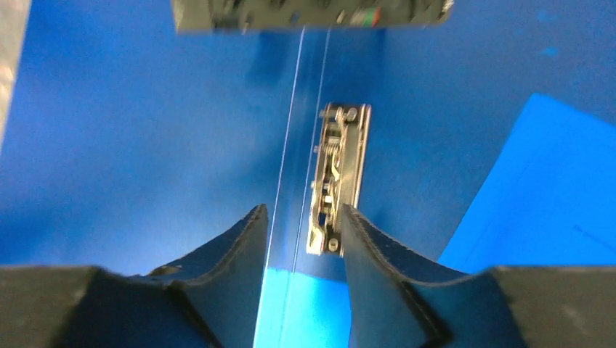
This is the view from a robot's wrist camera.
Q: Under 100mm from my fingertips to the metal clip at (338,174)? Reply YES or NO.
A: YES
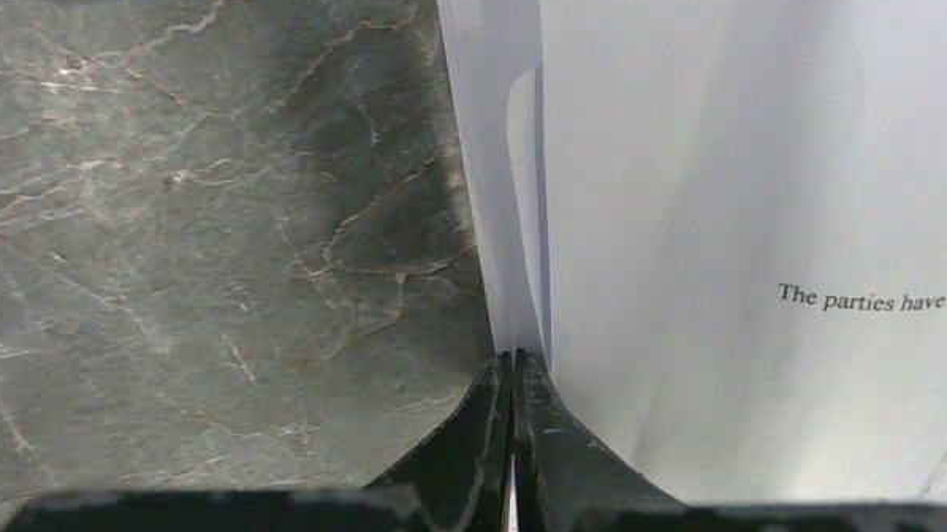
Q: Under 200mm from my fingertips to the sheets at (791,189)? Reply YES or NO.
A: YES
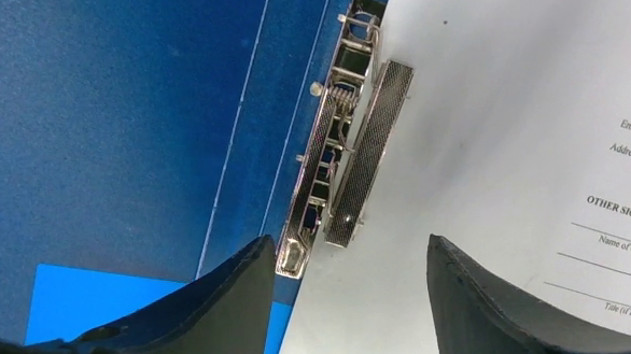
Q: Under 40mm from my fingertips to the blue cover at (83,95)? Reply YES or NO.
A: NO
